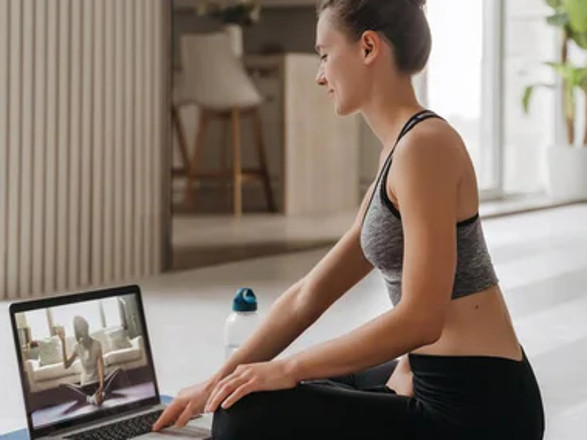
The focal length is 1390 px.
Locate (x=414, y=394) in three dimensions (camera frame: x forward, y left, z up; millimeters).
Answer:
(2164, -188, -271)

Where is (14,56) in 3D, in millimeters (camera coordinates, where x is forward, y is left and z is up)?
(4479, 892, 523)

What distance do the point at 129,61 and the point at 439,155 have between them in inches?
125

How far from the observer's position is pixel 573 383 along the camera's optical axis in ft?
10.5

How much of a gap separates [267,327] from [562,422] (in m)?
0.82

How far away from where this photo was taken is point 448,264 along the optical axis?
6.41ft

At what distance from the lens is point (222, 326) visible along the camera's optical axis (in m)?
4.00

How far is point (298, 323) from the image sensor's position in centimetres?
222

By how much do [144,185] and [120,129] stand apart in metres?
0.26

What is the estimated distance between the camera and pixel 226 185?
549cm

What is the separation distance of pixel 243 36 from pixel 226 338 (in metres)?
2.85

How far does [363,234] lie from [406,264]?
0.18 meters

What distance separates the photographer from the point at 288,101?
19.5ft

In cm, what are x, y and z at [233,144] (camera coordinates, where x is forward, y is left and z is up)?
(552, 24, 30)

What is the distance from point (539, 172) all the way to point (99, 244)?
5.69m

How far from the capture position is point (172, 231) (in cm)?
533

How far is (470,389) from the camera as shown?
2054 mm

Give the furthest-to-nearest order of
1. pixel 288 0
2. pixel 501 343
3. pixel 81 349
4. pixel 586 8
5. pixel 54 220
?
pixel 586 8 → pixel 288 0 → pixel 54 220 → pixel 81 349 → pixel 501 343

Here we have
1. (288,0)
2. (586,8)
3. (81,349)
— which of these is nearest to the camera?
(81,349)

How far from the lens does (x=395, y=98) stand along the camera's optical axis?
2101 mm

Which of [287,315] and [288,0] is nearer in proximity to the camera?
[287,315]

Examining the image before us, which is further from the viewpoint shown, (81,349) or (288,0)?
(288,0)

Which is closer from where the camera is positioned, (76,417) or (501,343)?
(501,343)
